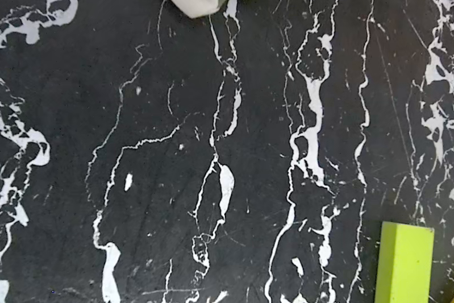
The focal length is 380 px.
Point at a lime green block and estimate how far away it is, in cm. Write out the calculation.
Location: (404, 270)
Endpoints: (377, 274), (429, 279)
Apparent size = sqrt((429 - 377)^2 + (279 - 274)^2) = 52 px
True size: about 3.3 cm
Distance = focal length * true size / apparent size = 380 * 3.3 / 52 = 24.1 cm
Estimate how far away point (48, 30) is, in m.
0.194
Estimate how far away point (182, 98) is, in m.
0.214
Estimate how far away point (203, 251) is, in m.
0.214
